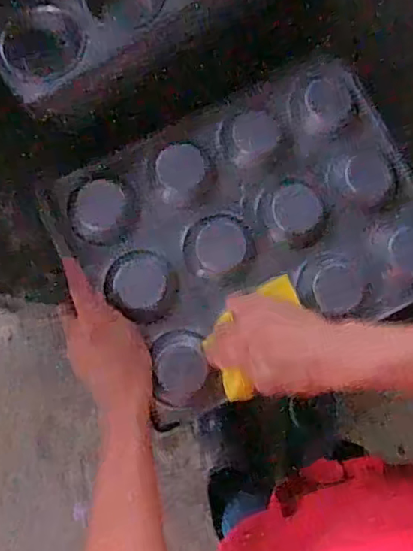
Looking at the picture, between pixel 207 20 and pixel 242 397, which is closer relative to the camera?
pixel 242 397

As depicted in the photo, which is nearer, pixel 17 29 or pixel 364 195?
pixel 17 29

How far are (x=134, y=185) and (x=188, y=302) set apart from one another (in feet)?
0.406

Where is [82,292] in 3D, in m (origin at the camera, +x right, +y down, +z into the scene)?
(-0.112, 0.015, 0.501)

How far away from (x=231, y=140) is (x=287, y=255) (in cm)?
12.6

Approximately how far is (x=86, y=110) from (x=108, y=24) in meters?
0.080

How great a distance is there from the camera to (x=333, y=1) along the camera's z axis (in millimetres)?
513

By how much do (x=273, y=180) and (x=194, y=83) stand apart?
12.1cm

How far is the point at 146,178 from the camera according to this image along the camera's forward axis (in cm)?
52.4

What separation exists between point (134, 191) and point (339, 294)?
0.220 m

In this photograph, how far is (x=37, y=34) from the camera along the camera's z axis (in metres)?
0.479

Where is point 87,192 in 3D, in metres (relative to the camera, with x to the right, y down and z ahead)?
(-0.112, -0.078, 0.517)

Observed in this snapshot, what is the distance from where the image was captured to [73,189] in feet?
1.689

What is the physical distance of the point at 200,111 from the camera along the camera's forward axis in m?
0.527

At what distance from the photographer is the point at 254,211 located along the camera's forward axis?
1.741ft

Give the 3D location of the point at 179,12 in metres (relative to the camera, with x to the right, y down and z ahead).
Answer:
(-0.026, -0.247, 0.503)

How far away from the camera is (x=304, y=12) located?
51.8 cm

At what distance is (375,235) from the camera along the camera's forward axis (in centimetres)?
52.5

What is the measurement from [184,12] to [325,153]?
191 mm

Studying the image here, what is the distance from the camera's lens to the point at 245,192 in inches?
20.92
